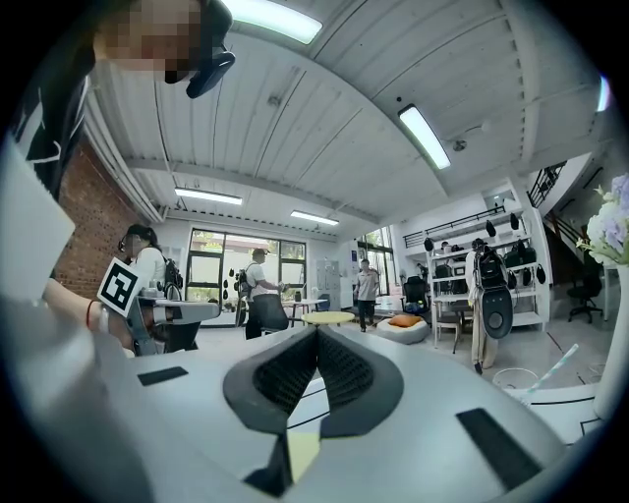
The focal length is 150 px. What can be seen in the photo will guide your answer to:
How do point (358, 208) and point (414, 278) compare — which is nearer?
point (414, 278)

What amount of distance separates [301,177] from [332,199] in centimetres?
98.5

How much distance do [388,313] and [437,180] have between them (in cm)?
318.8

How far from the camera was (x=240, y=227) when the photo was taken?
157.03 inches

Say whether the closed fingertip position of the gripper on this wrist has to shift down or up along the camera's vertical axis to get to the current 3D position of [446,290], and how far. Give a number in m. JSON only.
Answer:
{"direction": "down", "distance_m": 0.798}

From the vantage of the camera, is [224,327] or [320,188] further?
[224,327]

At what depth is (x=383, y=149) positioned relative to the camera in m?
1.789

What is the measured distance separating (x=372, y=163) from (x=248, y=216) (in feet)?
10.784

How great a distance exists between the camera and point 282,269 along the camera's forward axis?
465.5cm

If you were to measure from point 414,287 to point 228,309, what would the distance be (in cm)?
474.5

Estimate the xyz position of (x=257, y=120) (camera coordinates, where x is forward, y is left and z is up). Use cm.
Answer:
(133.7, 71.5, 158.6)

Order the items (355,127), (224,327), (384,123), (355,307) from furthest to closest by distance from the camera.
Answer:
(355,307) → (224,327) → (355,127) → (384,123)

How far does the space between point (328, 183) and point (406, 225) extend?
4.731 metres

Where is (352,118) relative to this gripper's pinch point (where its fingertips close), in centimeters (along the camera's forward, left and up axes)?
(126.2, -42.6, 165.4)

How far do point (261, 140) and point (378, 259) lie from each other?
5.439 meters

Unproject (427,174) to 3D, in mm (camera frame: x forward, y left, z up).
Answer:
(2016, -1889, 1356)

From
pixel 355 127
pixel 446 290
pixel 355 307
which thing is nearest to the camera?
pixel 355 127

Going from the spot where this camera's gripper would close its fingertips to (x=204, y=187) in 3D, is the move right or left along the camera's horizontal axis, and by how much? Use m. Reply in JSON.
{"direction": "left", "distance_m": 2.208}

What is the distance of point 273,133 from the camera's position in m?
1.547

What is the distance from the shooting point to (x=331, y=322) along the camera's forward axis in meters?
1.326

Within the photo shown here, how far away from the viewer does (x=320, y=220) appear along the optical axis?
330.5 centimetres

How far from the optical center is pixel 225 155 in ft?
5.816

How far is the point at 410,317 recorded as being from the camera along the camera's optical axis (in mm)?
2321

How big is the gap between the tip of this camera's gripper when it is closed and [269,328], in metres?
1.542

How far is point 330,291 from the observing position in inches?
180.83

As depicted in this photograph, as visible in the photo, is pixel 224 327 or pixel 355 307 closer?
pixel 224 327

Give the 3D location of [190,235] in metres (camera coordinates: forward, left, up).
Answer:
(3.219, 3.381, 0.477)
